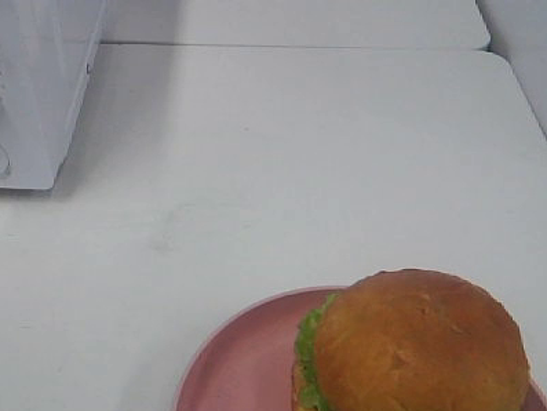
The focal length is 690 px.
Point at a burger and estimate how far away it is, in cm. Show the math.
Location: (411, 373)
Opposite edges: (294, 410), (522, 339)
Apparent span = sqrt((522 - 294)^2 + (410 - 339)^2) = 239 px
Actual span: about 11.7 cm
Distance = focal length * actual span / apparent span = 690 * 11.7 / 239 = 33.8 cm
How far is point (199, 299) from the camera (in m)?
0.470
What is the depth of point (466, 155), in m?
0.573
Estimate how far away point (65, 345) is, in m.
0.445
